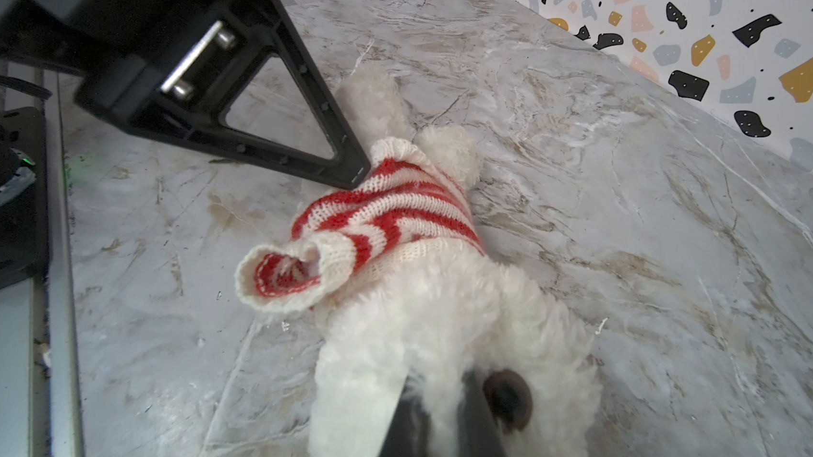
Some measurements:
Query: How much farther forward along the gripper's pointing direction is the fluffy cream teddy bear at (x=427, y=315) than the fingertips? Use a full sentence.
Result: The gripper's remaining advance to be level with the fluffy cream teddy bear at (x=427, y=315) is 0.8 cm.
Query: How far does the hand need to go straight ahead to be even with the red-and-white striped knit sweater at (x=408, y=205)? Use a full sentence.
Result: For the fingertips to be even with the red-and-white striped knit sweater at (x=408, y=205), the arm must advance 7.2 cm.
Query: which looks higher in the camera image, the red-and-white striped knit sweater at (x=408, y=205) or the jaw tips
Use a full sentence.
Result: In the camera image, the red-and-white striped knit sweater at (x=408, y=205) appears higher than the jaw tips.
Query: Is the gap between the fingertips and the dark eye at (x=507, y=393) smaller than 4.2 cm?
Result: Yes.
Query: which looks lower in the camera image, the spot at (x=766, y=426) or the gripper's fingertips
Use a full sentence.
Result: In the camera image, the spot at (x=766, y=426) appears lower than the gripper's fingertips.
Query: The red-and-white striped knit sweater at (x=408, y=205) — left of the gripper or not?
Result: Yes.
